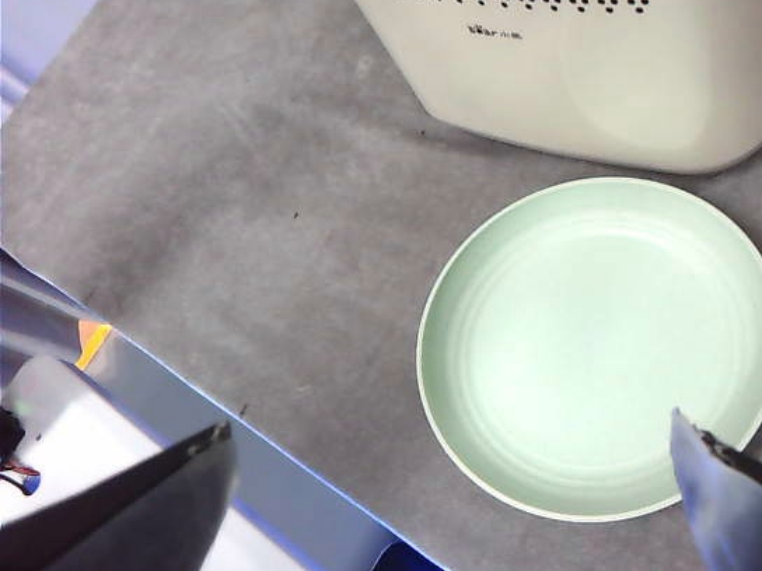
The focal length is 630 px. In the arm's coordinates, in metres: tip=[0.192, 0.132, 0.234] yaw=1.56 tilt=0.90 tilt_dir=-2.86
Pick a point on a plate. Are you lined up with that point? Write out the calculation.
Plate: at (603, 347)
Where the gripper would land, going straight down: (606, 563)
Error right in the image ≈ 0.012 m
Error up in the image ≈ 0.114 m
Image right, in the arm's axes = (cos(yaw), sin(yaw)) = (cos(1.56), sin(1.56)) = (0.011, 1.000)
Image up, in the arm's axes = (-sin(yaw), cos(yaw)) = (-1.000, 0.011)
Move = error right · image right + error up · image up = 0.012 · (0.011, 1.000) + 0.114 · (-1.000, 0.011) = (-0.114, 0.013) m
New position = tip + move = (0.192, 0.132) + (-0.114, 0.013) = (0.078, 0.145) m
Distance to move = √((-0.114)² + 0.013²) = 0.115 m
Lined up (within 0.02 m)? 0.115 ≥ 0.02, so no
